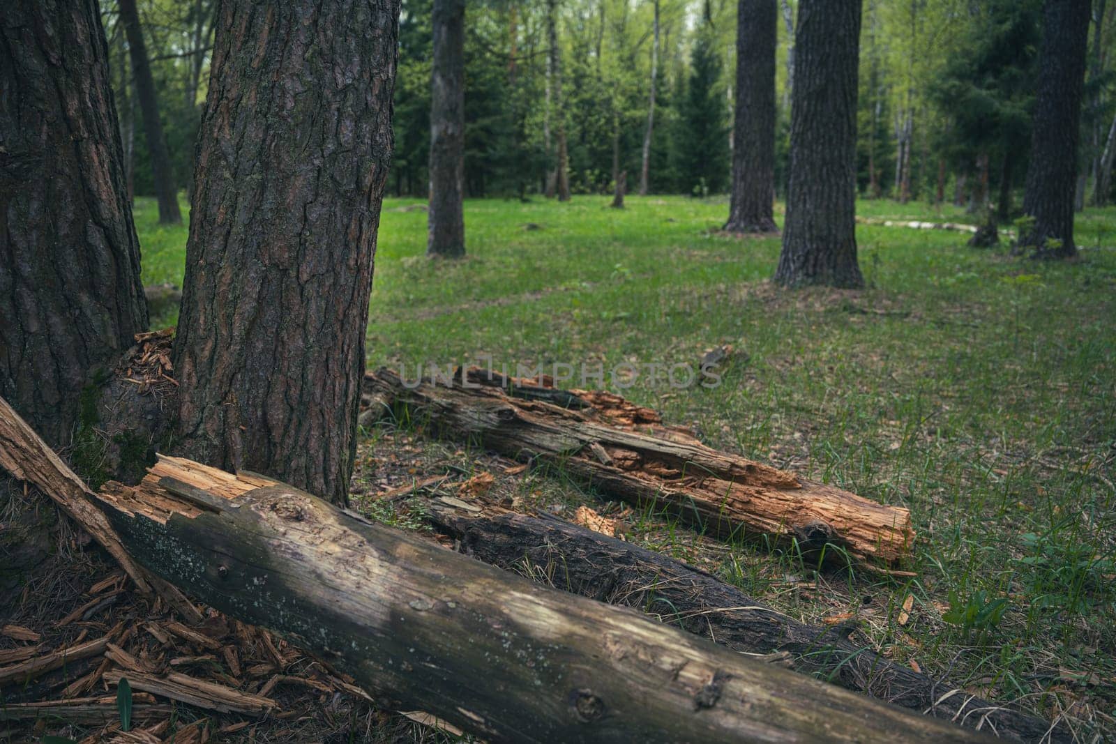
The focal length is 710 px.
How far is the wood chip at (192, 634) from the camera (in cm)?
232.6
